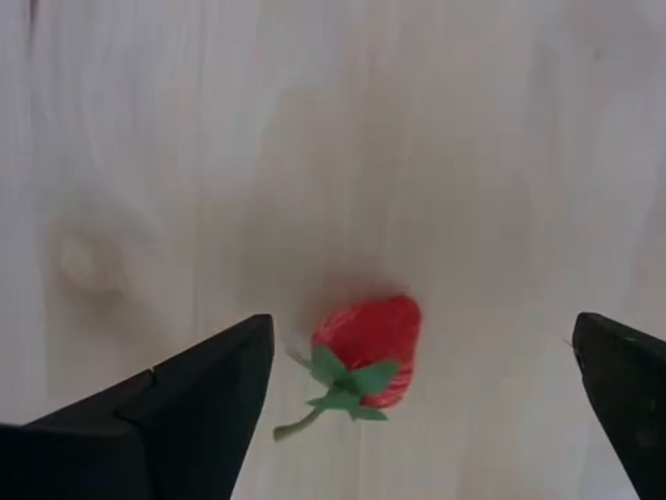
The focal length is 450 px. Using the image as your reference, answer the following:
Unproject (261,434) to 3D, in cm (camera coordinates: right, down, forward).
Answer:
(-2.4, 6.3, 15.4)

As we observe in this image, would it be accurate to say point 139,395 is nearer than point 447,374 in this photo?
Yes

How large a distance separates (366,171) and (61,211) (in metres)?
0.09

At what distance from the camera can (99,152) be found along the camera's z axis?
13.2 cm

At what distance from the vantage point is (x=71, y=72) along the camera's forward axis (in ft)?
0.42

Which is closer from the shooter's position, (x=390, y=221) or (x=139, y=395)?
(x=139, y=395)

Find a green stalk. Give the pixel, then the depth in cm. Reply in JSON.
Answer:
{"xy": [328, 367], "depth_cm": 12.7}

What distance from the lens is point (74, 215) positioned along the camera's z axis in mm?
136

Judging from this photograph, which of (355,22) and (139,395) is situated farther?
(355,22)

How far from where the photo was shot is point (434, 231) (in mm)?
140

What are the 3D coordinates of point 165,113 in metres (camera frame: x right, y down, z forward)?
(-0.046, -0.038, 0.130)

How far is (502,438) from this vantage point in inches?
6.23

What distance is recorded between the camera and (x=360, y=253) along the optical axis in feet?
0.46

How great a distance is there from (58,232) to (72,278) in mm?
14

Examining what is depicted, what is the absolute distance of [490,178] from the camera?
13.6 centimetres

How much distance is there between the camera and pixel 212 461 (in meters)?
0.08

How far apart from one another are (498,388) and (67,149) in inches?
6.09

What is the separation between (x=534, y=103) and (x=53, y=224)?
14.7 cm
